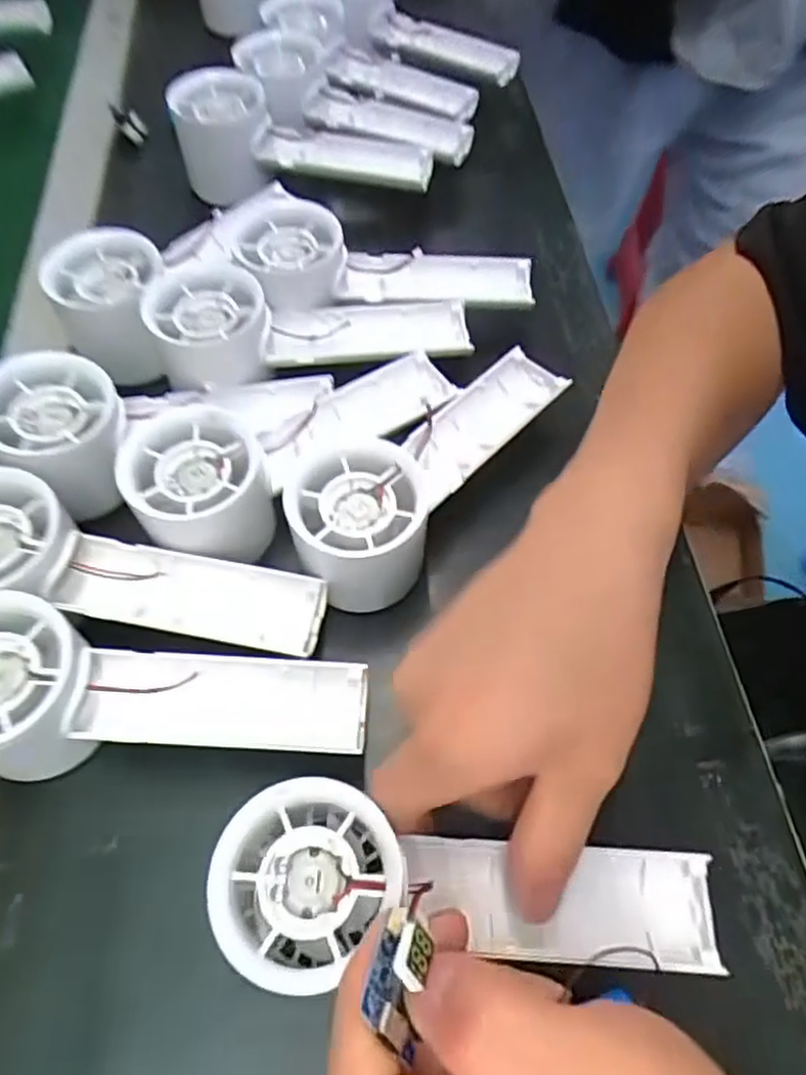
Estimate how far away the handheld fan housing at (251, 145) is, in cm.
43.0
